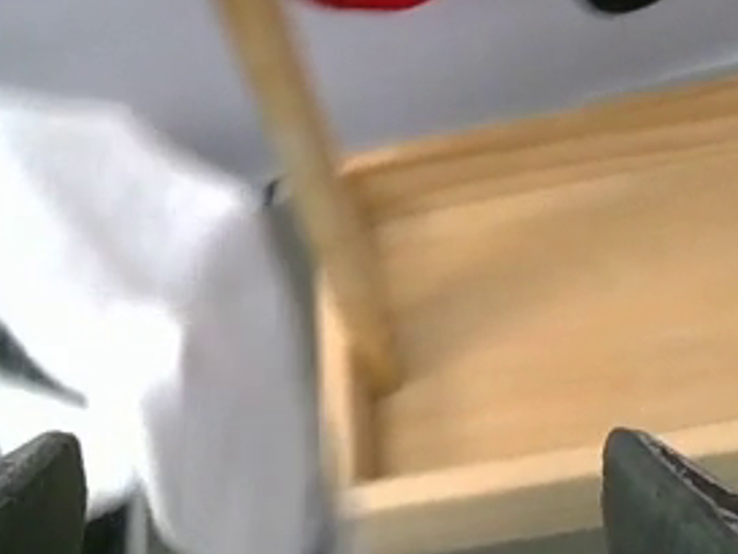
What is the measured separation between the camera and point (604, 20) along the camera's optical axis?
704mm

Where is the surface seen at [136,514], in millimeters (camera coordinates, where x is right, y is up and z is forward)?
(-123, -126, 555)

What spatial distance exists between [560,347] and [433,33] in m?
0.25

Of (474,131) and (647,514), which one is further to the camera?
(474,131)

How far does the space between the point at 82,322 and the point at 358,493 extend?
316 mm

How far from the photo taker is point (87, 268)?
18.8cm

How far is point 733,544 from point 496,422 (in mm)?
444

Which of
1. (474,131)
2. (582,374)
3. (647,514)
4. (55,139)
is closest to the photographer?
(647,514)

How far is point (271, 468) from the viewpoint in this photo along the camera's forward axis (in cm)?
22.1

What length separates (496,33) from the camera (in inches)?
27.80

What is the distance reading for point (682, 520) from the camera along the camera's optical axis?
11.3 cm

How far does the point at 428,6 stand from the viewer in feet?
2.25

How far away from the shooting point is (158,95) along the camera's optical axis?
0.72 metres

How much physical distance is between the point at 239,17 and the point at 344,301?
0.578 feet

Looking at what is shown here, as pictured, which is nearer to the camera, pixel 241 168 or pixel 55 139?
pixel 55 139

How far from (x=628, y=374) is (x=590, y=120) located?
6.08 inches

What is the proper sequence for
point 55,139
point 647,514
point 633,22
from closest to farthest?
1. point 647,514
2. point 55,139
3. point 633,22

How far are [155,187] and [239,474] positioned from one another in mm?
59

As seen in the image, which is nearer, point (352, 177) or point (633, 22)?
point (352, 177)

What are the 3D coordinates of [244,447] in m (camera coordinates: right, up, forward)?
(-0.025, -0.034, 0.211)

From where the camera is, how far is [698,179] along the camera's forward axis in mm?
613

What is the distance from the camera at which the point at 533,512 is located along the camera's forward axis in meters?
0.48

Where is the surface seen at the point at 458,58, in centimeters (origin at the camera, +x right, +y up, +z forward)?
(6.0, 14.7, 71.7)
